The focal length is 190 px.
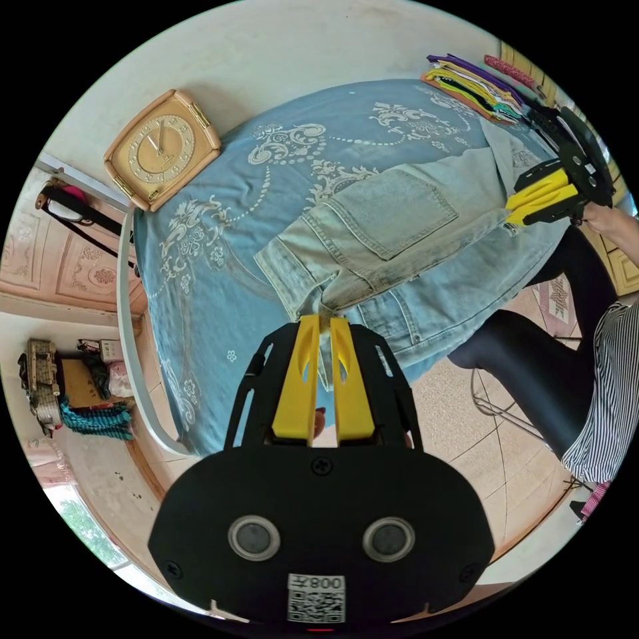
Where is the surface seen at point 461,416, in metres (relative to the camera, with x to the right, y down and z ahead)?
(0.815, 0.528, 0.833)

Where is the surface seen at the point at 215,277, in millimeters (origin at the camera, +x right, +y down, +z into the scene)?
(-268, -123, 423)

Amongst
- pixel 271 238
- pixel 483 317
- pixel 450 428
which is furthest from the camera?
pixel 450 428

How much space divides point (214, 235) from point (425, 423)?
1.254 meters

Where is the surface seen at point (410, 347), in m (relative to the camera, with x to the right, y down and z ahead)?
(0.159, 0.040, 0.315)

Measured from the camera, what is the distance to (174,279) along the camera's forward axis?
0.454 metres

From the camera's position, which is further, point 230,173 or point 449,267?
point 230,173

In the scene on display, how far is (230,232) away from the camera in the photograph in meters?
0.427

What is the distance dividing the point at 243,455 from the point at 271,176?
61.3 cm

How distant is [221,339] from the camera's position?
1.320 ft

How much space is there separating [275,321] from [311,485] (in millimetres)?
355

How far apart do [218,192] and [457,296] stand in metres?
0.713

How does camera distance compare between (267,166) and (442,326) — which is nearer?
(442,326)

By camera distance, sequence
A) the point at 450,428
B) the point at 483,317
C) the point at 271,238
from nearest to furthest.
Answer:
the point at 483,317 < the point at 271,238 < the point at 450,428

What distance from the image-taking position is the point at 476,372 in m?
0.834

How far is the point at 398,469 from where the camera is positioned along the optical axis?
0.045 metres

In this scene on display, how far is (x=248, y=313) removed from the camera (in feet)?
1.296

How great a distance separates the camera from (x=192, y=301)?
0.431 meters

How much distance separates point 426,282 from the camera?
1.022 feet

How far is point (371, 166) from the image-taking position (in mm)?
374

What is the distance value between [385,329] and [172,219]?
0.779 meters

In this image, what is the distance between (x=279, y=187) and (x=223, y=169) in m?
0.296

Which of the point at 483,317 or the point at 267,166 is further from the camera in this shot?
the point at 267,166
